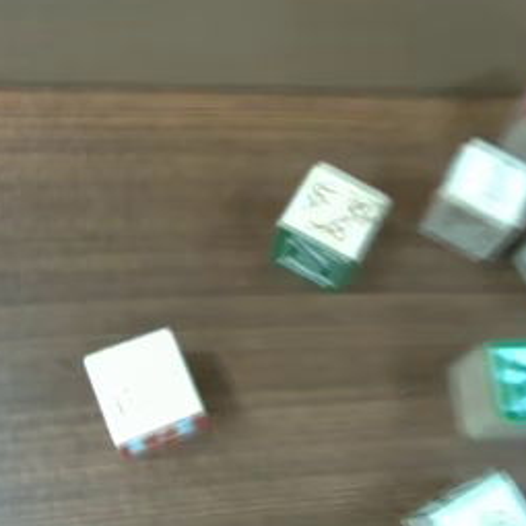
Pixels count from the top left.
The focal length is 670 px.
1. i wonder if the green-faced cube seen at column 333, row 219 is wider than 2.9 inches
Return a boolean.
False
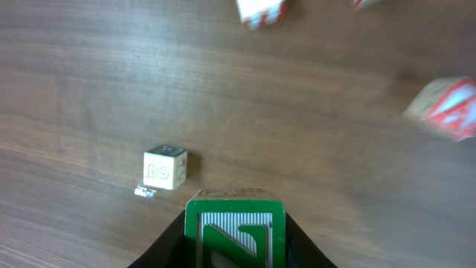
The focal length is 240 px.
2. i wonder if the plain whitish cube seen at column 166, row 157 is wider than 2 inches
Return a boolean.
False
